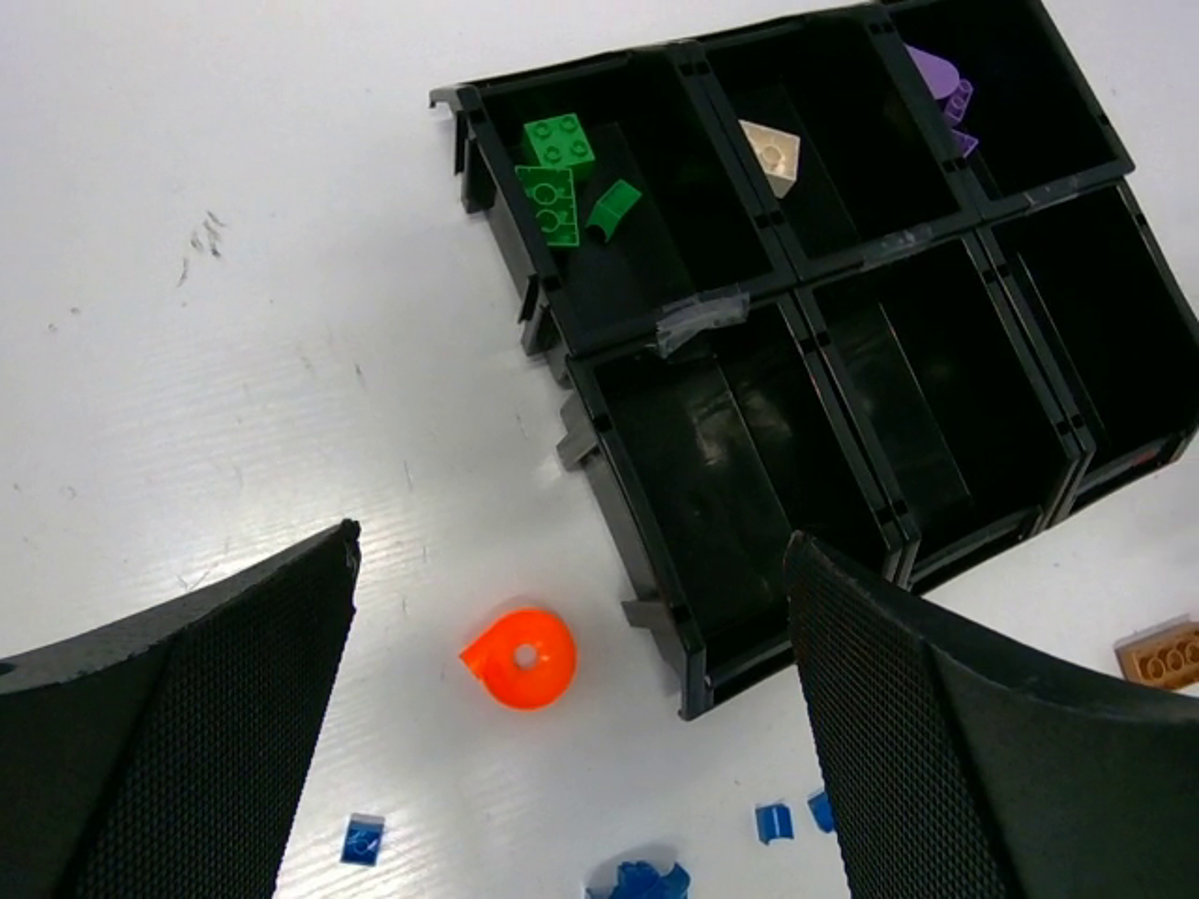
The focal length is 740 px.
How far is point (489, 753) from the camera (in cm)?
35.9
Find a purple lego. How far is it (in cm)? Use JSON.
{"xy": [943, 79], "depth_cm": 43.1}
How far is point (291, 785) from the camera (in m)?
0.119
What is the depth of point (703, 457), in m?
0.412
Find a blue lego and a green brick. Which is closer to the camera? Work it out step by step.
Blue lego: pixel (364, 834), depth ~ 33.7 cm
Green brick: pixel (555, 141), depth ~ 40.8 cm
Comparison: 33.7 < 40.8
Closer: blue lego
